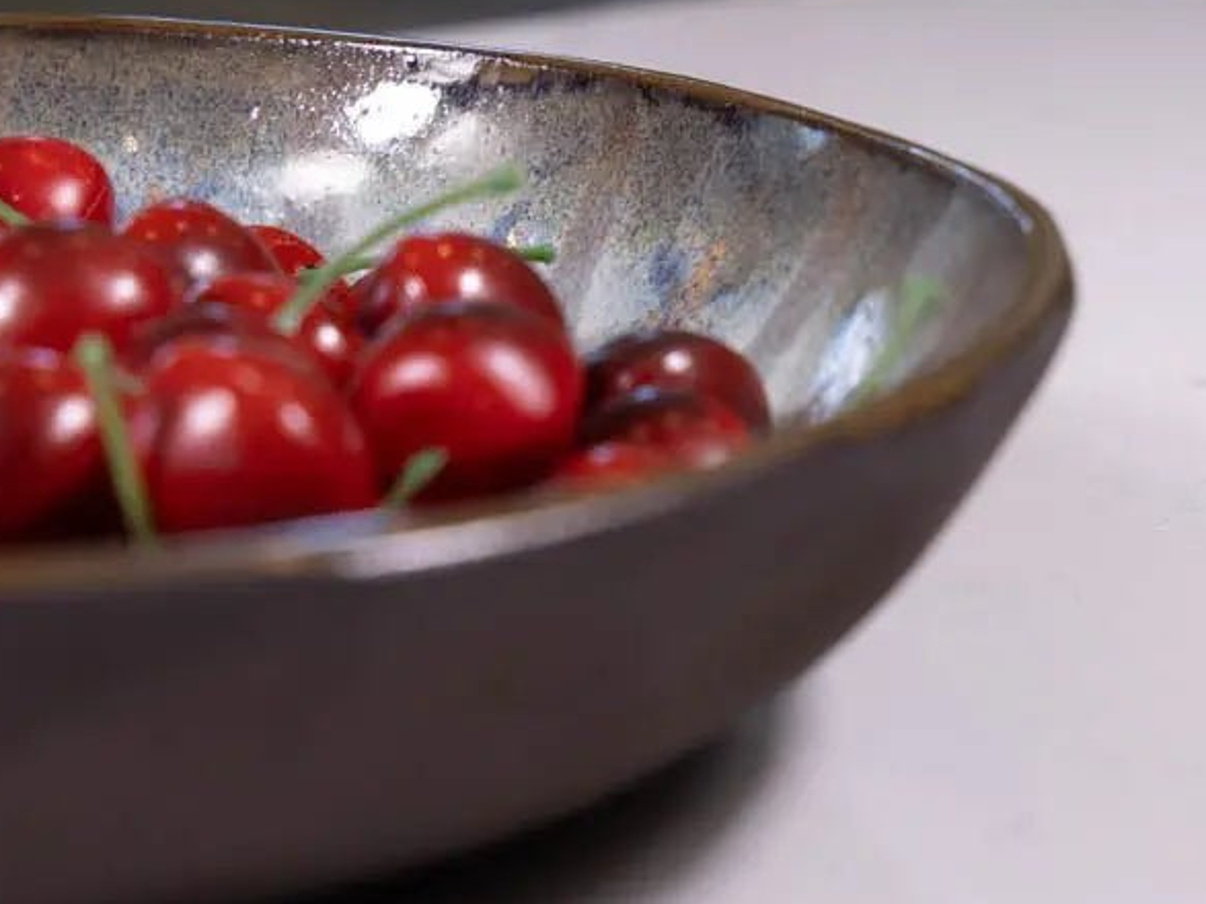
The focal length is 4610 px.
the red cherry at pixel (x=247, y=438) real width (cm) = 2.3
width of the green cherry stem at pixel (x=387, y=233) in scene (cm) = 0.2
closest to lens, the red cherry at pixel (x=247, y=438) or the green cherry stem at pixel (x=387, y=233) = red cherry
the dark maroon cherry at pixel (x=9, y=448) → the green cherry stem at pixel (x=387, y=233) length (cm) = 8.2
